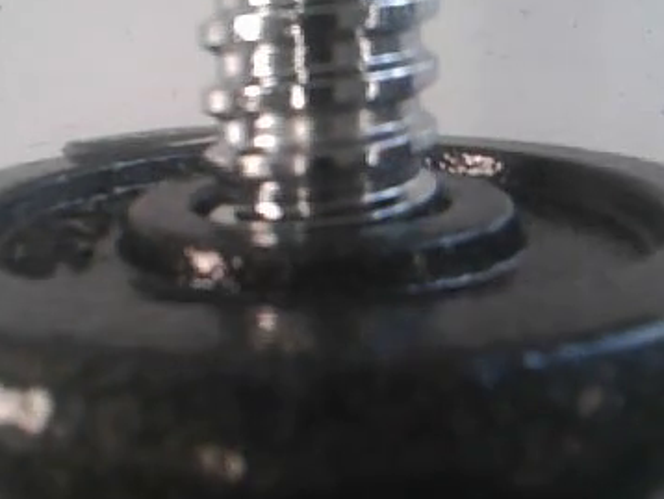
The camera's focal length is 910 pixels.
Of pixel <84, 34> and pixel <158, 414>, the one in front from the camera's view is pixel <158, 414>.
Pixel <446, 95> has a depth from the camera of 210 millimeters.
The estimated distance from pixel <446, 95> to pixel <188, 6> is 64 millimeters.
